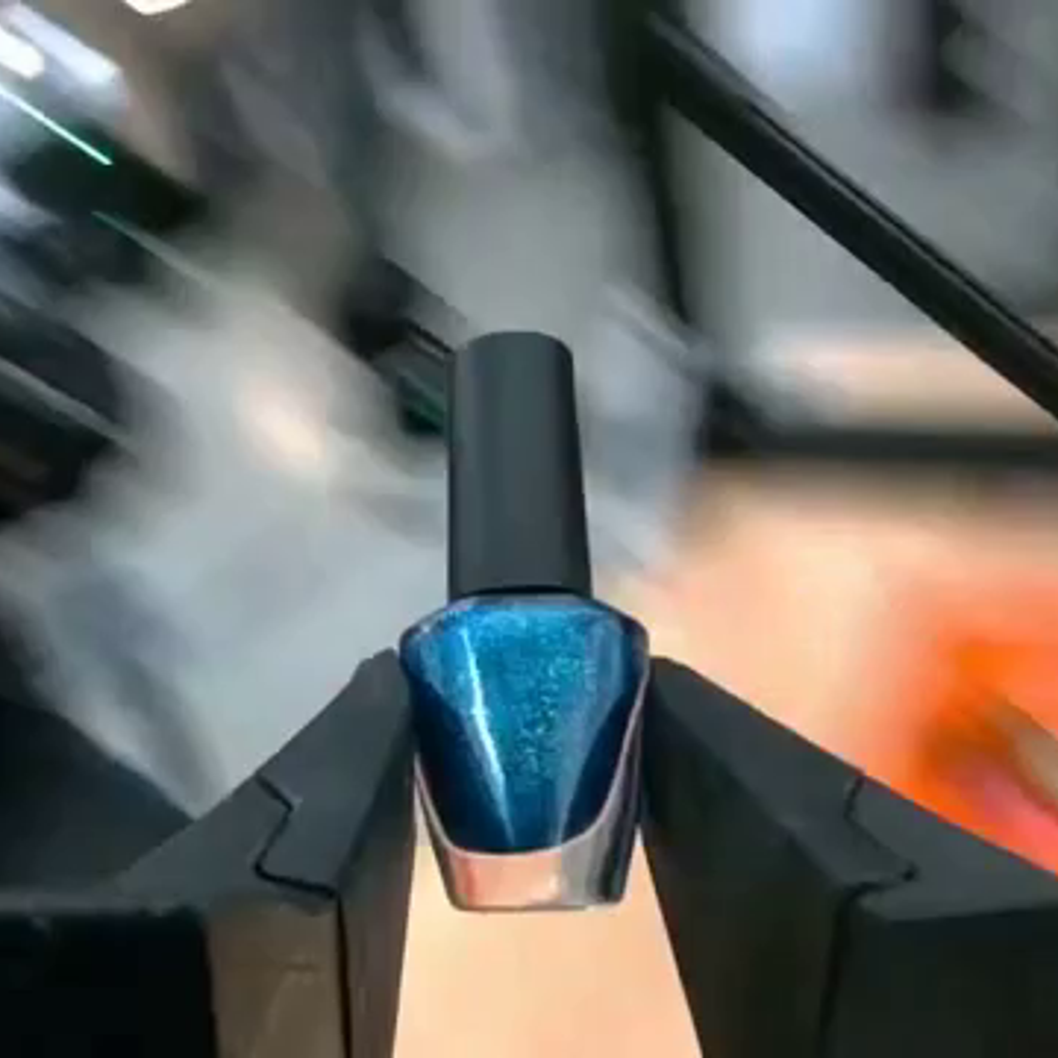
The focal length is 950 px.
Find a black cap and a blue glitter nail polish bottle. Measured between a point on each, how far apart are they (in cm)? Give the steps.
Black cap: at (515, 468), depth ≈ 10.3 cm
Blue glitter nail polish bottle: at (527, 721), depth ≈ 9.0 cm
Difference across the image ≈ 2.5 cm
Depth difference = 10.3 − 9.0 = 1.3 cm
Total distance = √(difference across the image² + depth difference²) = √(2.5² + 1.3²) = 2.8 cm
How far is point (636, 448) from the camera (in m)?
0.556
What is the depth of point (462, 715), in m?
0.091
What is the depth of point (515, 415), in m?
0.107
